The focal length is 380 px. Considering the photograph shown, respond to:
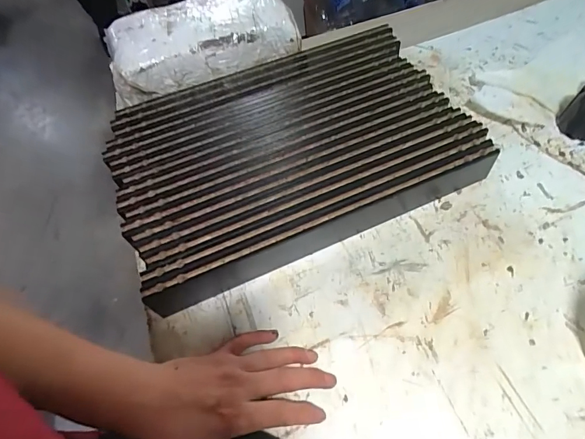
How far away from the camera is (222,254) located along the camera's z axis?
374 mm

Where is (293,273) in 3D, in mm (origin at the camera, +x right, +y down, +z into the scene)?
(1, 56, 409)

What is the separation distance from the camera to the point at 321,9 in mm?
1410

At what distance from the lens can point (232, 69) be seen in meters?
0.510

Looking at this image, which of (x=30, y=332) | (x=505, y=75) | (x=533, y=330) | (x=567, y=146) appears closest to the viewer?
(x=30, y=332)

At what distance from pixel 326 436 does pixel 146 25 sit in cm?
52.5

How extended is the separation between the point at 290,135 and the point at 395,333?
24.5 centimetres

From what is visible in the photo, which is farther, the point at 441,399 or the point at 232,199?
the point at 232,199

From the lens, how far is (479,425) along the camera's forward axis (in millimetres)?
322

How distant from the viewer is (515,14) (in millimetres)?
583

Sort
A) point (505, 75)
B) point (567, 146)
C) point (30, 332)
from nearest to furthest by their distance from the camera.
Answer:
point (30, 332)
point (567, 146)
point (505, 75)

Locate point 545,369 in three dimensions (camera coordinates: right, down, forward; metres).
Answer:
(0.228, 0.135, 0.337)

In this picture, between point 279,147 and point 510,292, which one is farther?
point 279,147

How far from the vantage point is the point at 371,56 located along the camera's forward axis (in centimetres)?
49.0

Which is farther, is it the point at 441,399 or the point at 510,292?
the point at 510,292

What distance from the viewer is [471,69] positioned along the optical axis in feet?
1.751

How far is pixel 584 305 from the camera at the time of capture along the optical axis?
35.9cm

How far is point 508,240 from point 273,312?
0.262 metres

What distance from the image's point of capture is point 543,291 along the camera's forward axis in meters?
0.368

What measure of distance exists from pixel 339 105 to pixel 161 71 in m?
0.231

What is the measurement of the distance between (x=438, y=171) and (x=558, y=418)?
0.242 metres

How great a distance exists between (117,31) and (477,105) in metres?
0.498

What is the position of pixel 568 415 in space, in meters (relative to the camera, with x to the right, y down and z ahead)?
(0.235, 0.166, 0.318)
